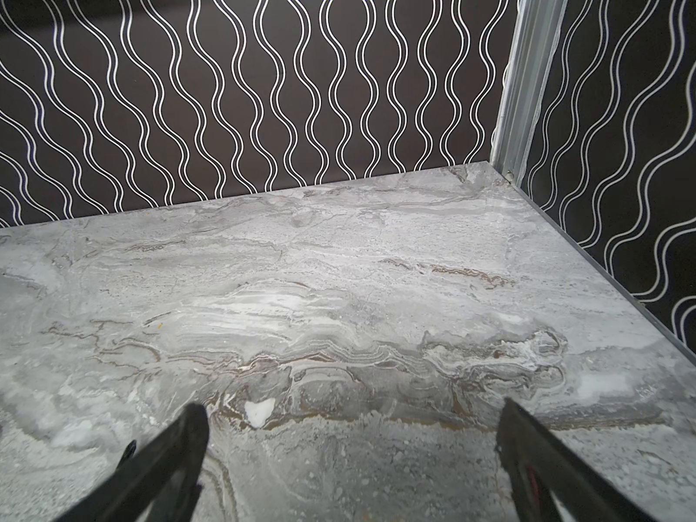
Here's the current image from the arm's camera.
Give the range difference of point (x=343, y=314) relative to point (x=543, y=469). [centimeters] 18.4
Looking at this photo, would you say point (x=291, y=473) is nearer to the camera than point (x=480, y=312)? (yes/no) Yes
What's the as-the-crow-flies distance from point (x=111, y=122) to point (x=543, y=469)? [centimeters] 56.2
